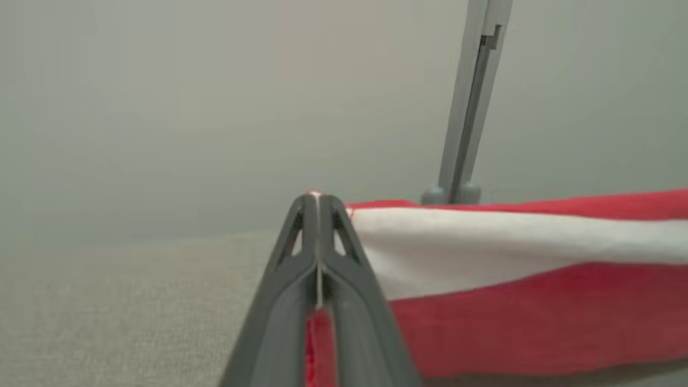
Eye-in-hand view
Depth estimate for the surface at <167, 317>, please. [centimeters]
From the lens, the surface at <167, 317> is about 29.3 centimetres away.
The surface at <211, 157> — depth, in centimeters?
The camera sees the surface at <211, 157> at a depth of 47.2 centimetres.
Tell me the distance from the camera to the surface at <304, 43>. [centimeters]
The photo places the surface at <304, 43> at a depth of 42.9 centimetres.
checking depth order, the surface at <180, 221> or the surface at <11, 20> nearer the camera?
Comparing how far the surface at <180, 221> and the surface at <11, 20> are from the camera, the nearer is the surface at <11, 20>.
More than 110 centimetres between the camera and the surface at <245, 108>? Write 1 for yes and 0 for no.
0
